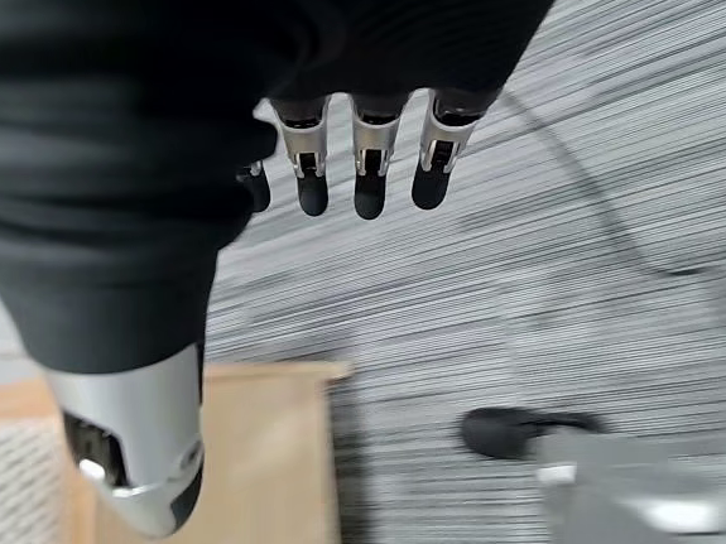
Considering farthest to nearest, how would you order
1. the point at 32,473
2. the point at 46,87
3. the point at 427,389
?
the point at 427,389 → the point at 32,473 → the point at 46,87

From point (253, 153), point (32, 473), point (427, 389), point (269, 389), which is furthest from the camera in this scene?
point (427, 389)

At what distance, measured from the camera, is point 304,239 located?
0.74m

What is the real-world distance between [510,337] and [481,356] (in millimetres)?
48

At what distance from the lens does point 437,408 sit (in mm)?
591

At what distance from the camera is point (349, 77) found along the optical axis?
0.09 metres

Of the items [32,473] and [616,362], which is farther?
[616,362]

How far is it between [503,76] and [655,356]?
22.34 inches

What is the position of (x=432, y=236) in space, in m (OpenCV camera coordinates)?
(0.110, -0.056, 0.656)

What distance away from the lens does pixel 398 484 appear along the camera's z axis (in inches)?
23.00

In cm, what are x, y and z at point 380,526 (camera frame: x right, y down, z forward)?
(2.7, 38.4, 58.1)

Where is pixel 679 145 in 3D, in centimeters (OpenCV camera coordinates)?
(42.5, -16.8, 58.1)

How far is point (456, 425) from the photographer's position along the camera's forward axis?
22.72 inches

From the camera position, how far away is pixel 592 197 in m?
0.60

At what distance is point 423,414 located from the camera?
0.59 metres

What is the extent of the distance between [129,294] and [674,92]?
759 mm

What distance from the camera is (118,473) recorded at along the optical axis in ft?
0.22

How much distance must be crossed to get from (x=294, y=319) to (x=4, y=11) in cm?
69.5

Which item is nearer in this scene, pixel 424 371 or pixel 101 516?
pixel 101 516

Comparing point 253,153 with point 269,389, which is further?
point 269,389

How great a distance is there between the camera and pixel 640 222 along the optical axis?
0.57m

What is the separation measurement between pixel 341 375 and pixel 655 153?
21.71 inches

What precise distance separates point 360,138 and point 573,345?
51.1 centimetres
